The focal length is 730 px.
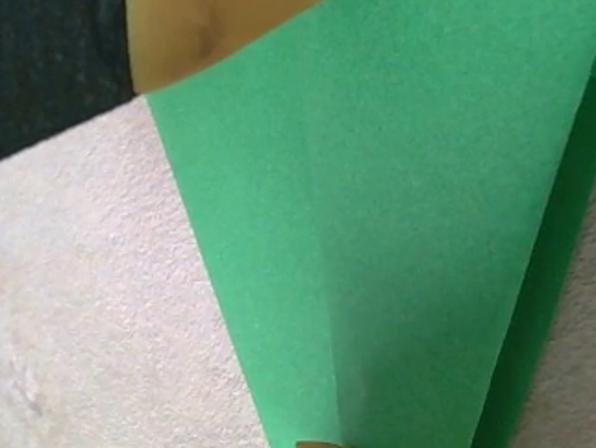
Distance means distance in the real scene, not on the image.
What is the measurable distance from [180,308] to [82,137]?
4.2 centimetres

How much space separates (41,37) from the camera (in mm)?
41

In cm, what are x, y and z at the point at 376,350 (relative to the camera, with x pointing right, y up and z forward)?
(0.9, -1.5, 8.6)

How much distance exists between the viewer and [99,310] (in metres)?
0.15

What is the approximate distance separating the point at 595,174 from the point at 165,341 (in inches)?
3.30

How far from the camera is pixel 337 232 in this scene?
0.287 ft

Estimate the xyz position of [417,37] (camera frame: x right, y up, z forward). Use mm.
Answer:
(12, 19, 74)

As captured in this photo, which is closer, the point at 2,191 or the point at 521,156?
the point at 521,156

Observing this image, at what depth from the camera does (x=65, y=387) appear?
16.1 cm

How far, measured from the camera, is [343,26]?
0.08 meters

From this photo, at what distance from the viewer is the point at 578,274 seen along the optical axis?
7.7cm

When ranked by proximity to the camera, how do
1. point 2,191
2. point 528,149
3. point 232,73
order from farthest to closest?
point 2,191
point 232,73
point 528,149

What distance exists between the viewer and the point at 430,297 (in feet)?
0.26

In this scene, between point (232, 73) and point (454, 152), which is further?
point (232, 73)

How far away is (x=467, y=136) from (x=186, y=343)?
71 mm

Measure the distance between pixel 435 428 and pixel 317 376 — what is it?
0.061ft

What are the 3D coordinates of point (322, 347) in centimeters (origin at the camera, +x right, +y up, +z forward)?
(0.3, -1.6, 9.5)

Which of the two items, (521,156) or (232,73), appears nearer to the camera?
(521,156)

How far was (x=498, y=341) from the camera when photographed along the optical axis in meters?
0.08

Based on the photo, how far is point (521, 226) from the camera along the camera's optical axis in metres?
0.07

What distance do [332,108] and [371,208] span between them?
13 millimetres

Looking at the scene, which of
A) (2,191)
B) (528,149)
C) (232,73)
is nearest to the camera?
(528,149)
